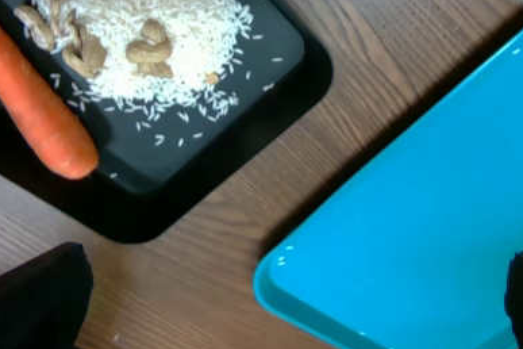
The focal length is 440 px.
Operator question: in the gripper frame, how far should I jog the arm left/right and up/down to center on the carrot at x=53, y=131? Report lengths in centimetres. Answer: left: 14.6 / down: 5.1
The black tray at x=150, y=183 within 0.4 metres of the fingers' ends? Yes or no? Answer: yes
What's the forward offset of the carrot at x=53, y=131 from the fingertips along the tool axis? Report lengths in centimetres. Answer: 15.5
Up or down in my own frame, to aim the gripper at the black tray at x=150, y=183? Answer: down
